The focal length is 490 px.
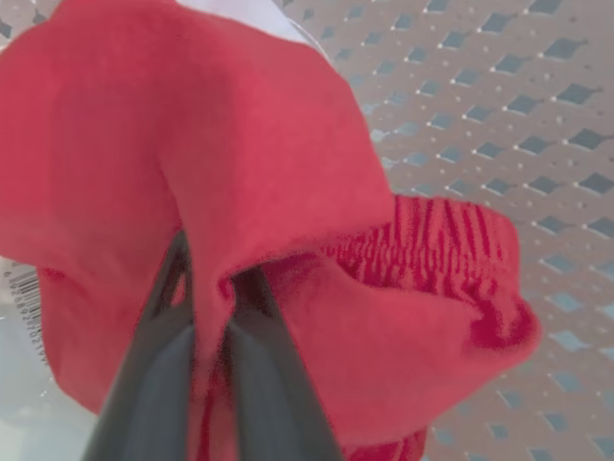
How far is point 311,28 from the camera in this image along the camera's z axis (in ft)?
0.589

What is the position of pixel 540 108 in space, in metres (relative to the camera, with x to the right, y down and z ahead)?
(0.064, -0.034, 0.144)

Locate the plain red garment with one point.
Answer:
(204, 133)

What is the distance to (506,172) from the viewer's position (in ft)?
0.530

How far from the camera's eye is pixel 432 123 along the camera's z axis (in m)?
0.174

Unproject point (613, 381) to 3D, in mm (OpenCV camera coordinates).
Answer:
(85, 42, 151)

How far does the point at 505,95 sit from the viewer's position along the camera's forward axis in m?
0.150

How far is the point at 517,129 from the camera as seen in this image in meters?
0.152

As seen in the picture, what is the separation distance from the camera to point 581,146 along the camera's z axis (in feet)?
0.460

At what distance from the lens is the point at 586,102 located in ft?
0.441

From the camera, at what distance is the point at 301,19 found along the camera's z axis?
0.177m

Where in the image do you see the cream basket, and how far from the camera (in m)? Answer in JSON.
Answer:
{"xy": [481, 14], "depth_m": 0.141}

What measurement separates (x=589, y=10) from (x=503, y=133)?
1.63 inches

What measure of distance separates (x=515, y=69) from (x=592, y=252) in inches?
2.17

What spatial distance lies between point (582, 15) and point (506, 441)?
13.1 cm
